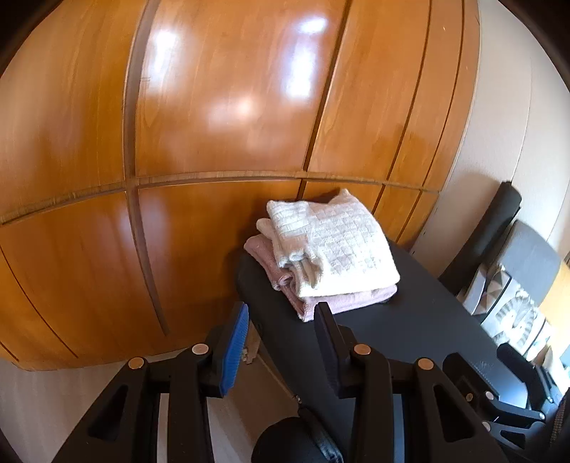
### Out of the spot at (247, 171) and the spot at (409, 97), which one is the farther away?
spot at (409, 97)

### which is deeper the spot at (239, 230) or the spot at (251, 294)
spot at (239, 230)

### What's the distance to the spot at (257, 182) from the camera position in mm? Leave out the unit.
448

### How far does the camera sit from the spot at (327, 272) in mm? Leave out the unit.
330

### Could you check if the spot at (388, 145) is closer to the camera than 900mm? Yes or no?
yes

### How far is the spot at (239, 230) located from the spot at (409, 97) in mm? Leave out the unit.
683

